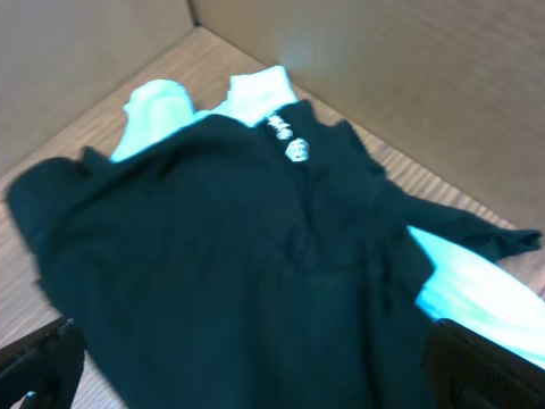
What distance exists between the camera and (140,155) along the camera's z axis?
0.268 m

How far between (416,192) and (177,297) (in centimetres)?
20.6

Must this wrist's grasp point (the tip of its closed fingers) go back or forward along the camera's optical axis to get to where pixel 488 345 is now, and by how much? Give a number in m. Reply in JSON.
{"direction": "back", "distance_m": 0.018}

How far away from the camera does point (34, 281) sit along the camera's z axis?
0.294 metres

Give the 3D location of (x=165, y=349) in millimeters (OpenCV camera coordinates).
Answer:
(-76, 103, 257)

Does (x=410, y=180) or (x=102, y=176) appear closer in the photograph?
(x=102, y=176)

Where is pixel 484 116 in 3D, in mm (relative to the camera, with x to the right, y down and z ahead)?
(135, -56, 240)

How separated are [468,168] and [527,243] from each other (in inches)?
2.60

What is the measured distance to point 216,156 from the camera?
27.8 cm

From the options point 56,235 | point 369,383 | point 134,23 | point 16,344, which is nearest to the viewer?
point 16,344

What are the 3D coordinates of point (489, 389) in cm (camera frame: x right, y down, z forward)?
(4.2, 3.6, 7.3)

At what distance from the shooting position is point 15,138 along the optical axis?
1.092ft

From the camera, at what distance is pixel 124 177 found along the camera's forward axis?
0.875 feet

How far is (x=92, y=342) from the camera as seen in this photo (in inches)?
10.38

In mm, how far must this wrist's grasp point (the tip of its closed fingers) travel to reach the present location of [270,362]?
160

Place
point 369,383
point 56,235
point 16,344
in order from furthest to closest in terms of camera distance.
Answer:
point 56,235 > point 369,383 > point 16,344

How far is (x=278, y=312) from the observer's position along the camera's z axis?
0.250 m

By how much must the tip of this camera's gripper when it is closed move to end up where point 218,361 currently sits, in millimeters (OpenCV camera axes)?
(-31, 71, 151)

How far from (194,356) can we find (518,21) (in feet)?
0.884

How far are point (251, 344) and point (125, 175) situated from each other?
0.493 feet

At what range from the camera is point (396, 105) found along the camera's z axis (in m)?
0.290

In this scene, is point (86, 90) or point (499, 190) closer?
point (499, 190)

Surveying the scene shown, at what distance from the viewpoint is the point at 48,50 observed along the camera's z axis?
30.9cm

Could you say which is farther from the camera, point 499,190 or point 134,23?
point 134,23

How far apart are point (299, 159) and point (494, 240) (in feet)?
0.465

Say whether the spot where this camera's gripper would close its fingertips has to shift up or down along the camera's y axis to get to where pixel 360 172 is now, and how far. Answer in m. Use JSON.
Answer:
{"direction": "up", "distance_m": 0.058}

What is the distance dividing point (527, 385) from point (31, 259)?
34.5 cm
